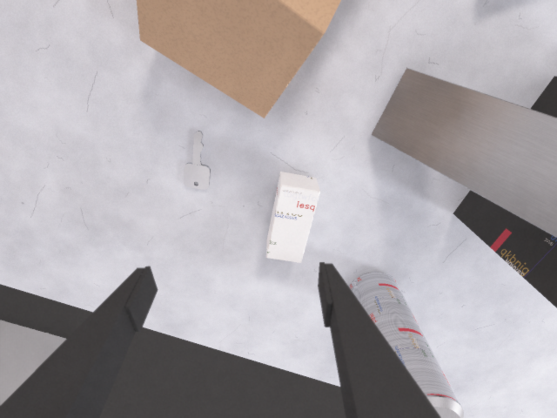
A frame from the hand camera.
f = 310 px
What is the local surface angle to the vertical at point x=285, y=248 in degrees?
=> 90°
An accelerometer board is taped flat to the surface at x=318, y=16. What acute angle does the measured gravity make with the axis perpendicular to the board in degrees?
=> 42°
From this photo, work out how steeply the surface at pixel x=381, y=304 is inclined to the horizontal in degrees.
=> 90°
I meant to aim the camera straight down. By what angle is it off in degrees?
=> 27°
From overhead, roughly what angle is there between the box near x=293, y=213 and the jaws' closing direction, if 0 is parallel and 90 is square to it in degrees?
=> 78°
